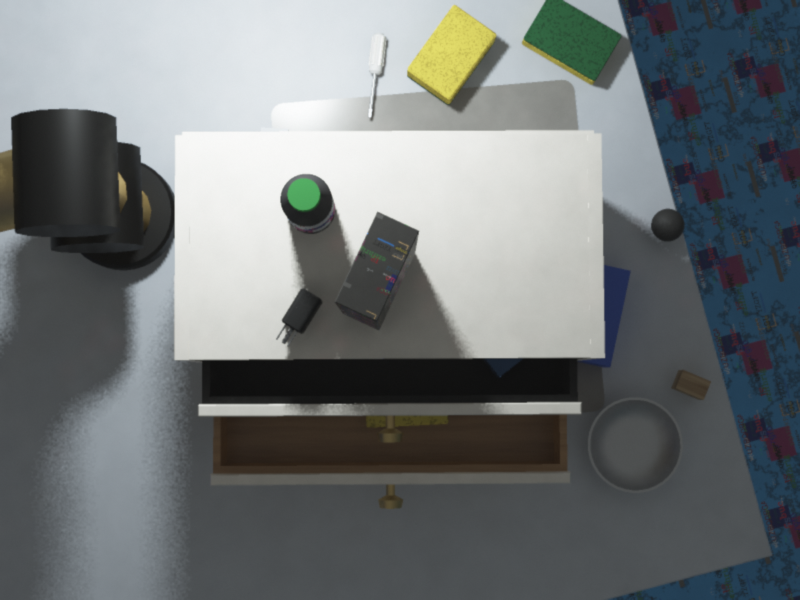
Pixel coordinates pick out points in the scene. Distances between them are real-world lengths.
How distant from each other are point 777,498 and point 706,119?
66.7cm

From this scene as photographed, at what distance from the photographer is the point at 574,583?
1571 mm

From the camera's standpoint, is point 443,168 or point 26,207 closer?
point 26,207

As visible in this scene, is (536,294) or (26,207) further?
(536,294)

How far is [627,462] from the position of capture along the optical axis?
5.171 feet

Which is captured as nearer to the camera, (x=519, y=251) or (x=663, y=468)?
(x=519, y=251)

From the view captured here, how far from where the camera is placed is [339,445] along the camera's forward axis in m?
1.475

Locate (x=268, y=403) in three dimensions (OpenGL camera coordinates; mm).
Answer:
(-135, -106, -1338)

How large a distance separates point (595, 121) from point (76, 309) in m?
0.674

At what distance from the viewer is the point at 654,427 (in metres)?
1.578

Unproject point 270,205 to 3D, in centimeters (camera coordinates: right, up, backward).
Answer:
(-13.1, 9.6, -132.2)

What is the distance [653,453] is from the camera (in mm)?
1577

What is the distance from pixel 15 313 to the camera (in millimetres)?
1587

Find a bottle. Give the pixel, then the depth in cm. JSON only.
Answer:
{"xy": [308, 203], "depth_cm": 121.3}

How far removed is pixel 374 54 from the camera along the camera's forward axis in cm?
159.1

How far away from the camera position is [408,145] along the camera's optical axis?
1.326m

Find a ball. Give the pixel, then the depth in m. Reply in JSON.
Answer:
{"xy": [667, 225], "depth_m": 1.559}

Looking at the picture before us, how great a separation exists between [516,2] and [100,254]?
0.594 metres

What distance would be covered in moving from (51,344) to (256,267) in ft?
1.296
